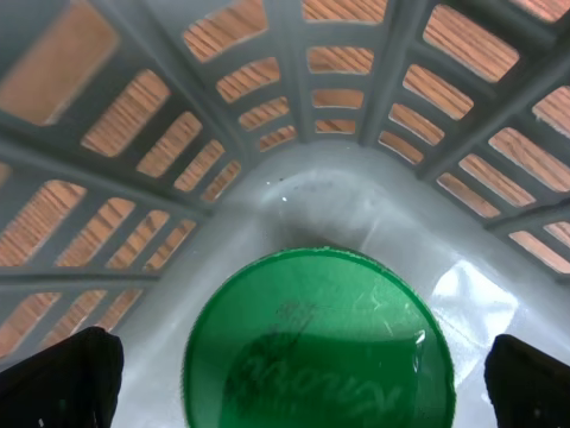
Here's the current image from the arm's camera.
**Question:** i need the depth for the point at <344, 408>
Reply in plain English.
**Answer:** 3.4 in from the camera.

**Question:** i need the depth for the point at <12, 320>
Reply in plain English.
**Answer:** 4.5 in from the camera.

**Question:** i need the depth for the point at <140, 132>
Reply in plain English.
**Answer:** 4.1 in from the camera.

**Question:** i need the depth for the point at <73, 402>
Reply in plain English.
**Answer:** 3.3 in from the camera.

